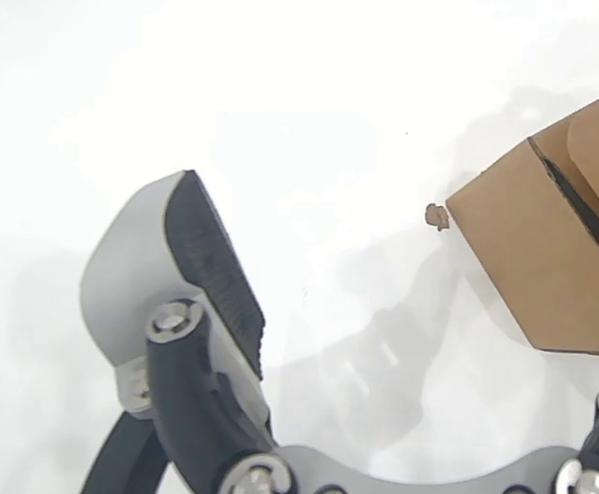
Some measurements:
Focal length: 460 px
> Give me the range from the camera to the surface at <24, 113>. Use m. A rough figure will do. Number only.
0.20
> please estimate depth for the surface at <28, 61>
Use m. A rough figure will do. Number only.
0.21
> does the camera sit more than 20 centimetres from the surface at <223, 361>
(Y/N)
N
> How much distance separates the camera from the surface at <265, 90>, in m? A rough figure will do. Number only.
0.21
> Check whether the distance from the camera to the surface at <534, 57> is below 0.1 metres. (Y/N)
N
